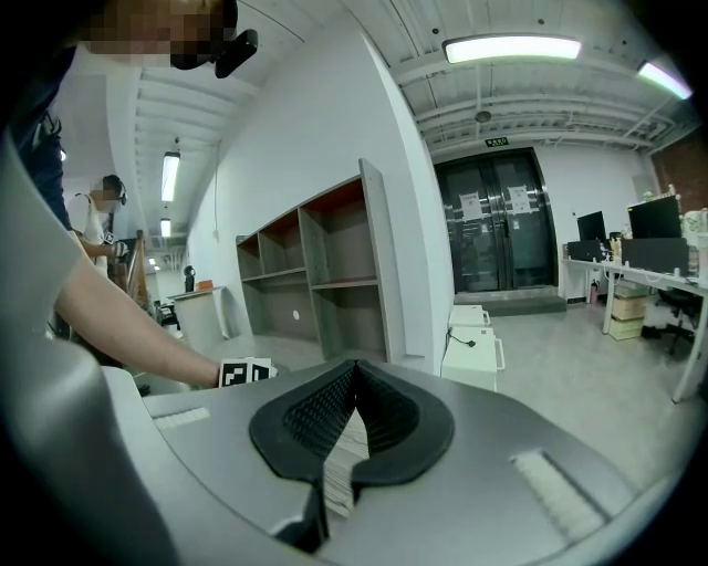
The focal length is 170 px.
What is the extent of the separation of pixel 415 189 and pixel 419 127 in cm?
220.3

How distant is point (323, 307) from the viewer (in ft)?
1.85

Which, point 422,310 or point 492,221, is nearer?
point 422,310

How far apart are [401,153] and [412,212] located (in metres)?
0.20

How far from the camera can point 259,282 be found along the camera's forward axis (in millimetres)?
922

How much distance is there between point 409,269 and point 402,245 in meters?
0.07

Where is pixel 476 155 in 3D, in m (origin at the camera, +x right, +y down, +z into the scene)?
(2.018, -2.103, 2.110)

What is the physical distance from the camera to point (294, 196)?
0.70 meters

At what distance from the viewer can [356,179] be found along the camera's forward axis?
0.39 meters

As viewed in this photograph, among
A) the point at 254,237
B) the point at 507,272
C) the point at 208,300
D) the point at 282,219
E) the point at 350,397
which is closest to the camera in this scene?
the point at 350,397

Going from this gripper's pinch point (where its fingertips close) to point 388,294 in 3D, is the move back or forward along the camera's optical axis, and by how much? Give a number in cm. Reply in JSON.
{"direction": "forward", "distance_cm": 31.9}

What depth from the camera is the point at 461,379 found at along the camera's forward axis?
60.1cm

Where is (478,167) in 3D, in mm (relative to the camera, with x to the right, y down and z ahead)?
(2071, -1908, 2190)

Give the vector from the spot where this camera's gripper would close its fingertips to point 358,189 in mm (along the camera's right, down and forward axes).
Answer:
(9, -309, 343)

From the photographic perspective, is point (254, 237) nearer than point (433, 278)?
No

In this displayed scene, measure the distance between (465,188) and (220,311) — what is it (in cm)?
406.5

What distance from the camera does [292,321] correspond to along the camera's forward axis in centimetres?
81.5

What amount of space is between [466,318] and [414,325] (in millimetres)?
853

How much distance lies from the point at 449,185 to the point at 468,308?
2.39m

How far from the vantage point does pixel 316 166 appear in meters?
0.61

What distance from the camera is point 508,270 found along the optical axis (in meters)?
2.25

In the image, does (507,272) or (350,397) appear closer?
(350,397)

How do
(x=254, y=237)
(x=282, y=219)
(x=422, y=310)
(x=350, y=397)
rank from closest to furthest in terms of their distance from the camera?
(x=350, y=397) < (x=422, y=310) < (x=282, y=219) < (x=254, y=237)

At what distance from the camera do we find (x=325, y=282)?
0.56 metres

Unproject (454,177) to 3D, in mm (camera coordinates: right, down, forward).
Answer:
(1692, -1778, 2449)

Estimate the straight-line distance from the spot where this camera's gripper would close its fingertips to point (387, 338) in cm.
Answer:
33.7

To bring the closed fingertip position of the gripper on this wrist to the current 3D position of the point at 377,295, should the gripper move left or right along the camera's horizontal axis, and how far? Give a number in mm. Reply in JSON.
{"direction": "right", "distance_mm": 71}
